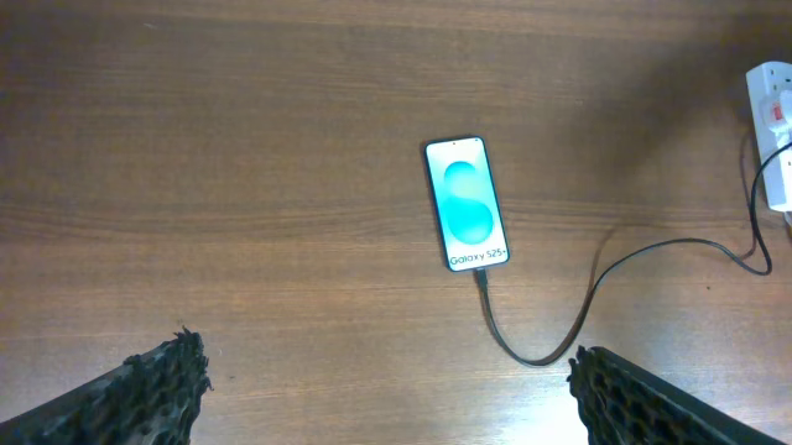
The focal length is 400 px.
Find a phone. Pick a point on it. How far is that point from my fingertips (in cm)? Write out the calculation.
Where the fingertips would meet: at (392, 365), depth ≈ 9.5 cm
Phone: at (458, 162), depth ≈ 49.2 cm
Forward = object depth − fingertip depth = 49.2 − 9.5 = 39.7 cm
Right of the fingertips ≈ 7.7 cm
Down from the fingertips ≈ -10.8 cm
Total distance = √(forward² + right² + down²) = √(39.7² + 7.7² + (-10.8)²) = 41.9 cm
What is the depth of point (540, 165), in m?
0.513
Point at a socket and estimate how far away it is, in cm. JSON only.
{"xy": [769, 78], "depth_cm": 55.0}
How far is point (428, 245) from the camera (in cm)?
47.8
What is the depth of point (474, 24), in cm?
53.8
